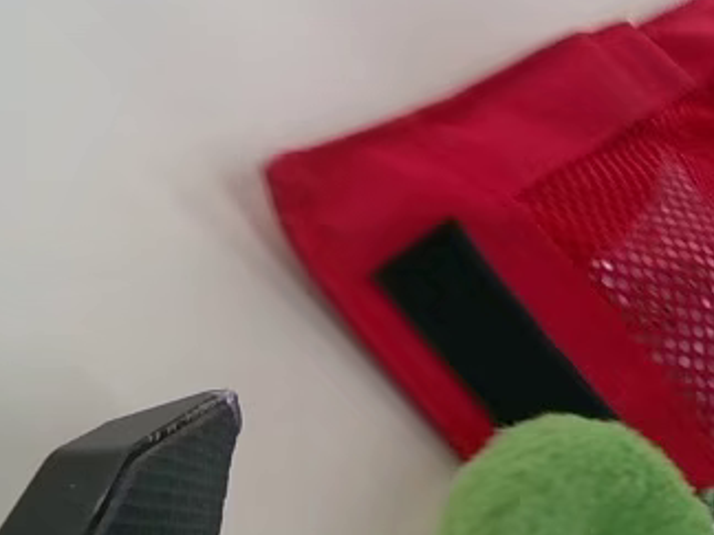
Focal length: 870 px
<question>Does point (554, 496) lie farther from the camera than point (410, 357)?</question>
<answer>no</answer>
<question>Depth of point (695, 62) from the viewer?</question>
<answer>30 cm</answer>
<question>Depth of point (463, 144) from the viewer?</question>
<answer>21 cm</answer>
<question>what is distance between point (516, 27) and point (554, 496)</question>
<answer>18 cm</answer>
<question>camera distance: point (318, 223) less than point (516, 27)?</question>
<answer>yes</answer>
